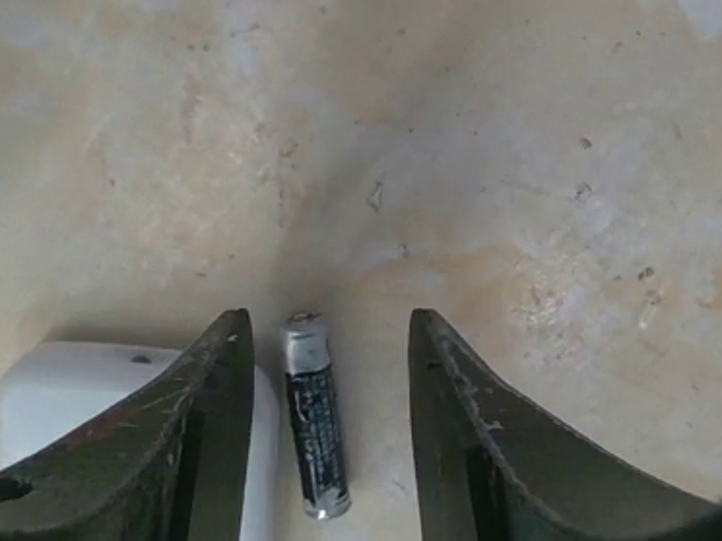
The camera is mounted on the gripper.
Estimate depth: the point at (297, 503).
7.2 inches.
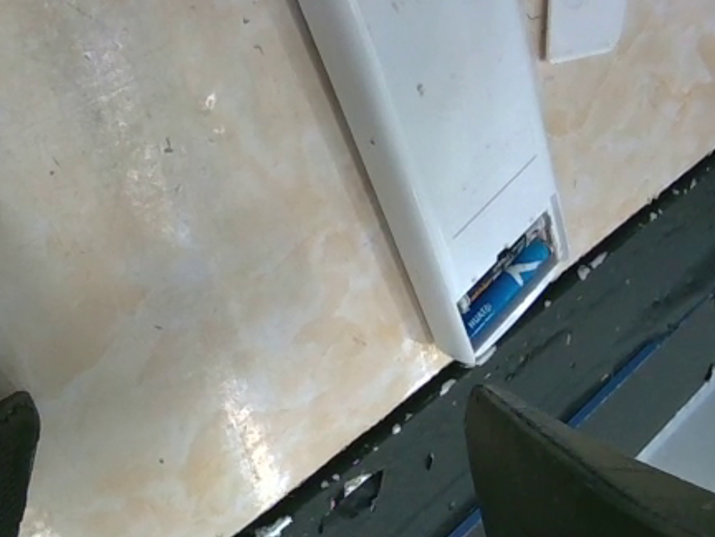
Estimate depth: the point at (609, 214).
11.2 inches.
